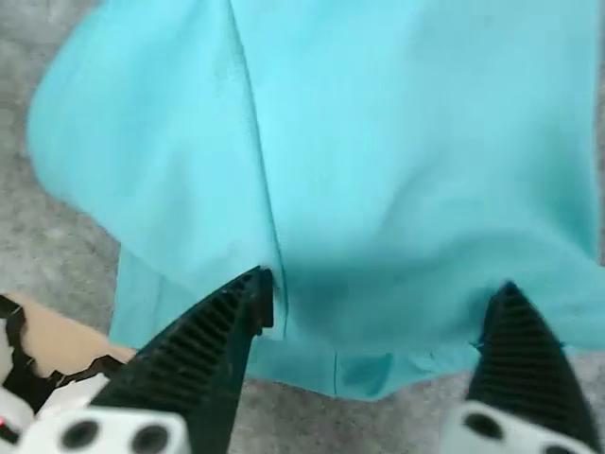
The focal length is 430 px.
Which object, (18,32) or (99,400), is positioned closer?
(99,400)

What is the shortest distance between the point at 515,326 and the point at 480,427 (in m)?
0.033

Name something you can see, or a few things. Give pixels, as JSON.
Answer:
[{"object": "teal shirt", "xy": [379, 141]}]

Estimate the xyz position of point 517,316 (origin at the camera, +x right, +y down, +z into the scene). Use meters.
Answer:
(0.053, 0.023, 0.103)

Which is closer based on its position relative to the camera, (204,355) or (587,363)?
(204,355)

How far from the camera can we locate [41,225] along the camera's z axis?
179 millimetres

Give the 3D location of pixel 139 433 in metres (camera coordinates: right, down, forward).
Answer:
(-0.026, 0.035, 0.072)

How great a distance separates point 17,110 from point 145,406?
0.438 feet

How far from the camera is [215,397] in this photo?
0.291 ft

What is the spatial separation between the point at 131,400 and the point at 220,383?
0.019 metres

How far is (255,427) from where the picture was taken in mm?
212

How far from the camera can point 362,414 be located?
20.4 cm

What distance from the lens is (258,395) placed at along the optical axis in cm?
20.3

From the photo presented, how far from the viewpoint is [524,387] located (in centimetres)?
8.3

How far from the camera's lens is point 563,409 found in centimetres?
7.8

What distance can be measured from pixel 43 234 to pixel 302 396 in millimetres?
135

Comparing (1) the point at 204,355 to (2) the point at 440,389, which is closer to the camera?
(1) the point at 204,355

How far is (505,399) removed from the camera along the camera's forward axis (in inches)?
3.18
